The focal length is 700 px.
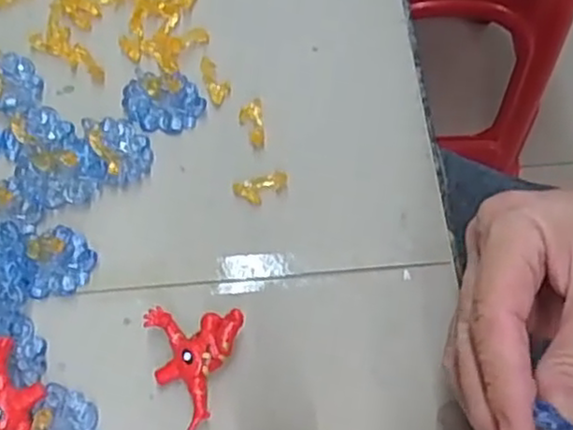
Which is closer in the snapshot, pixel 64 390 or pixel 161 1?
pixel 64 390

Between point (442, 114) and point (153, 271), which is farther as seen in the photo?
point (442, 114)

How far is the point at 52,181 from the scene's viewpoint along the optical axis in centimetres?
31.0

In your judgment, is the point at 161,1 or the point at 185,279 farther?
the point at 161,1

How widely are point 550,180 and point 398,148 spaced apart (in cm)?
88.3

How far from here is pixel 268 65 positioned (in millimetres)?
340

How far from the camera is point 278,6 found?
0.358m

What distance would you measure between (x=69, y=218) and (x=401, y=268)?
0.148 m

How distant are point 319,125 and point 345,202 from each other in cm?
4.0

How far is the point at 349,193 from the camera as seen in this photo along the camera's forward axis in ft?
1.049

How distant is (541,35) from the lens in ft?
2.562

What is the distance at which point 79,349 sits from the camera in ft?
0.962

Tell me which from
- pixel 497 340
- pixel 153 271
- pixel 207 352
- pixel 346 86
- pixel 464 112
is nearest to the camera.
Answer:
pixel 497 340

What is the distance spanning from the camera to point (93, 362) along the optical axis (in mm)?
291

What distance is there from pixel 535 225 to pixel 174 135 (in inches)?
6.68

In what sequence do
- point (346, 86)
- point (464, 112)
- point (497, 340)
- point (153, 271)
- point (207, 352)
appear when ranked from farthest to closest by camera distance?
point (464, 112)
point (346, 86)
point (153, 271)
point (207, 352)
point (497, 340)

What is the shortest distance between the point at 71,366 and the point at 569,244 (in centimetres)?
19.9

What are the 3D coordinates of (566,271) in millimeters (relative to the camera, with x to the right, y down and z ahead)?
(94, 19, 239)

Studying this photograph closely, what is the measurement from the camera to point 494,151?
952 millimetres

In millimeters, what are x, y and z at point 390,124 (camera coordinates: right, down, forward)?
(49, -42, 333)

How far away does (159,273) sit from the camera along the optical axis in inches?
12.05

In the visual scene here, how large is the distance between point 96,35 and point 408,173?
0.551 ft

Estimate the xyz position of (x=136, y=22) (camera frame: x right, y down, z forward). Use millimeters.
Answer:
(-75, -96, 350)
